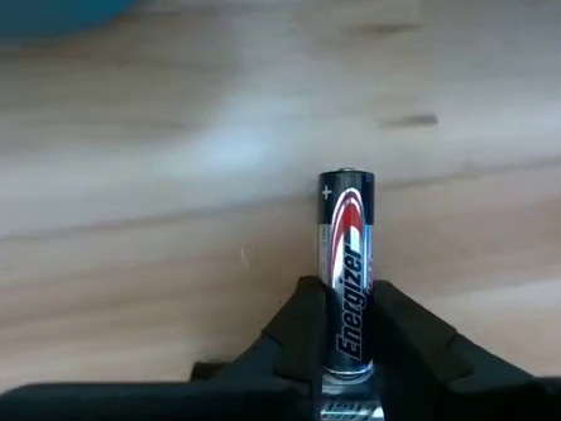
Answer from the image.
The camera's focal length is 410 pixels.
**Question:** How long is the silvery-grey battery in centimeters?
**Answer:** 4.5 cm

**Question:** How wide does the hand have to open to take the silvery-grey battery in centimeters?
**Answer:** 1.2 cm

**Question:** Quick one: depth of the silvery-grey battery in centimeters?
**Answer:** 8.8 cm

